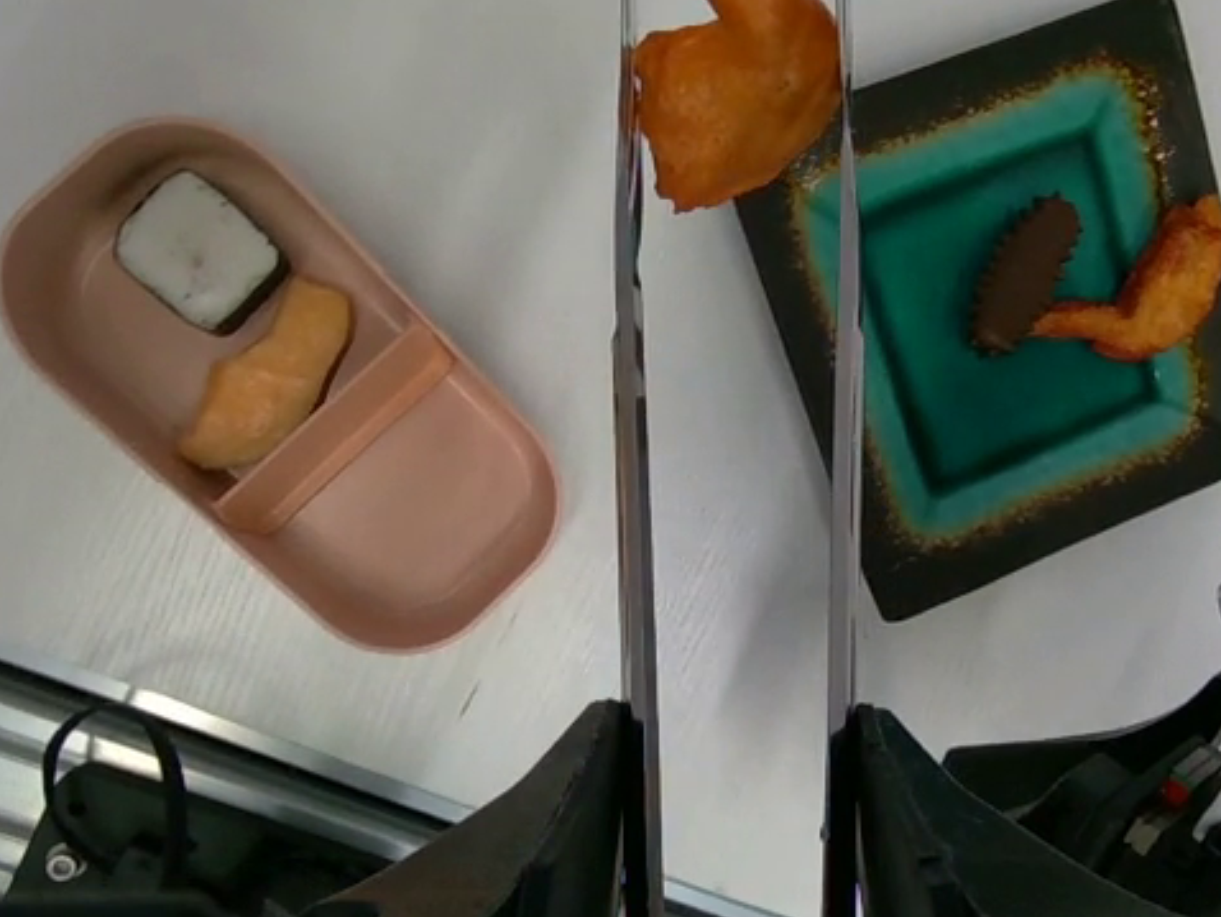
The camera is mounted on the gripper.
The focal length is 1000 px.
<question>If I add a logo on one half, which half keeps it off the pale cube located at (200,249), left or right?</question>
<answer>right</answer>
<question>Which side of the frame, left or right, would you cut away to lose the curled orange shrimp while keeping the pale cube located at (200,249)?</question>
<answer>right</answer>
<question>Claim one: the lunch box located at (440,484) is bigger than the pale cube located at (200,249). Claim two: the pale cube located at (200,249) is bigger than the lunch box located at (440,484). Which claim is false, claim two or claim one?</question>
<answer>claim two</answer>
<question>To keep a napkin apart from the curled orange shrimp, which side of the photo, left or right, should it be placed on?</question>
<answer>left</answer>
